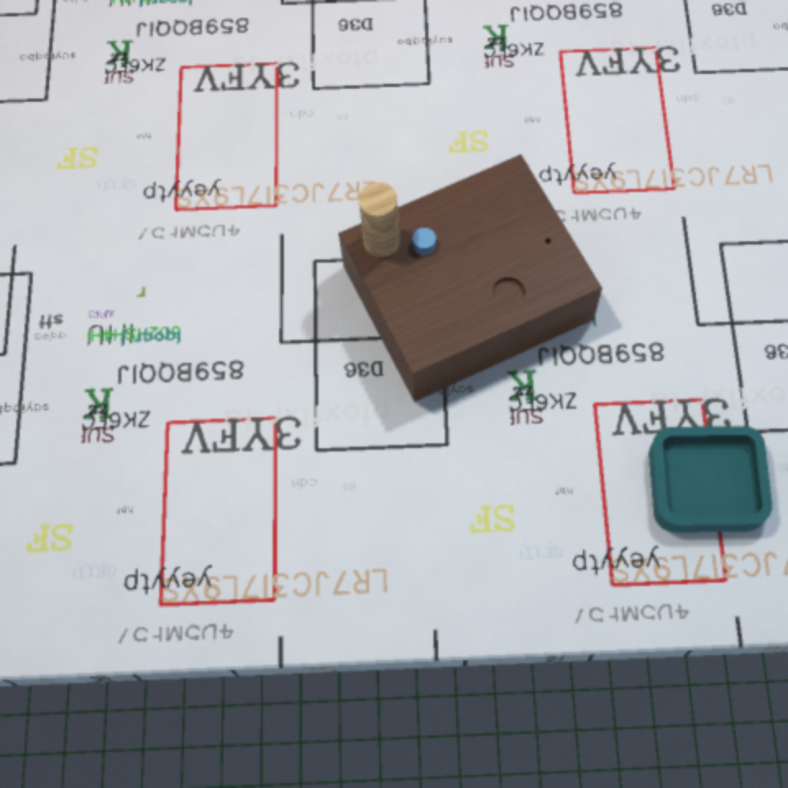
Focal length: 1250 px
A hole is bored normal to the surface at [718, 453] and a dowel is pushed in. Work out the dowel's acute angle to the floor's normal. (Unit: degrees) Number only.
0
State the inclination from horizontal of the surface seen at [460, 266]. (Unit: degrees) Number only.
0
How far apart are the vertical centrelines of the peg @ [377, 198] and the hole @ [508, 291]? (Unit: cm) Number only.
10.4
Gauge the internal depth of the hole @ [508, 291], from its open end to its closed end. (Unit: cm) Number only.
0.5
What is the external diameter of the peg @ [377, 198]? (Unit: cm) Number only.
2.8
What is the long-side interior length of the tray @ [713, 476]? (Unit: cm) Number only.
6.8
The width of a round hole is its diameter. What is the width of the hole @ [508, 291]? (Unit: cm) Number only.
2.4
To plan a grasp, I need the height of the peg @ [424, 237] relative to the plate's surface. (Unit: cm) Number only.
1.1
